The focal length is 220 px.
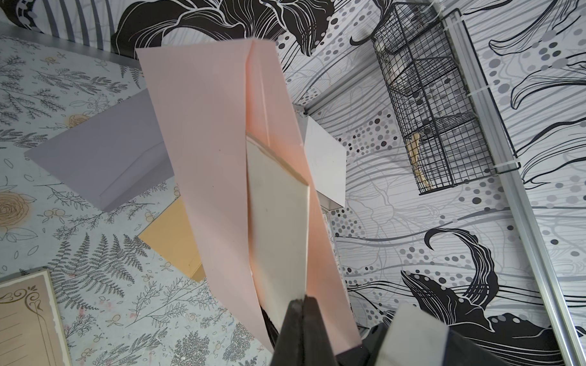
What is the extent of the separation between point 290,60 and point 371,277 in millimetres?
641

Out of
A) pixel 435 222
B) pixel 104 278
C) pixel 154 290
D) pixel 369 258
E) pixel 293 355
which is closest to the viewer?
pixel 293 355

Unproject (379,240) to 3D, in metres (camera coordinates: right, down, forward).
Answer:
(0.266, 0.166, 0.654)

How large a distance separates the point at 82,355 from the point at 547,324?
792 mm

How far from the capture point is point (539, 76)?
40.3cm

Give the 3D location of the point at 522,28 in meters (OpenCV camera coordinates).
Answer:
(0.456, -0.287, 0.417)

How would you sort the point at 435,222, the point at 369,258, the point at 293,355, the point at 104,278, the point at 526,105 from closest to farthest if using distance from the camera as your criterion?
the point at 293,355 → the point at 104,278 → the point at 526,105 → the point at 435,222 → the point at 369,258

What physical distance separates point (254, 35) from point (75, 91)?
0.327 meters

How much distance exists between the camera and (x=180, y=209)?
41.5 cm

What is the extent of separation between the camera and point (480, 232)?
1.568 ft

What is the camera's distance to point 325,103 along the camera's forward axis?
2.498 feet

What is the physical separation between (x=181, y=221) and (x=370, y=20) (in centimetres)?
57.4

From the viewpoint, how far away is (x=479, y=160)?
453 mm

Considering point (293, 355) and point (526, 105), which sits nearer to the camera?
point (293, 355)

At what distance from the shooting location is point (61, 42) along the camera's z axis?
1.212 ft

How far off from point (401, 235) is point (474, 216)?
176 mm

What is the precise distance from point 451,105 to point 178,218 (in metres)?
0.625

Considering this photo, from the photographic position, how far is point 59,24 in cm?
36.2

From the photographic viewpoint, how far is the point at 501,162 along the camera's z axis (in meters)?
0.424

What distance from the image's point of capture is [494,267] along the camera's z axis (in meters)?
0.462

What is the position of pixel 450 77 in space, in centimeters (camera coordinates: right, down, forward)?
(35.9, -22.4, 48.5)

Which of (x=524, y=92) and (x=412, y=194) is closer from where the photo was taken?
(x=524, y=92)

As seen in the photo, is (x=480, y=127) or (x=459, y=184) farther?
(x=459, y=184)
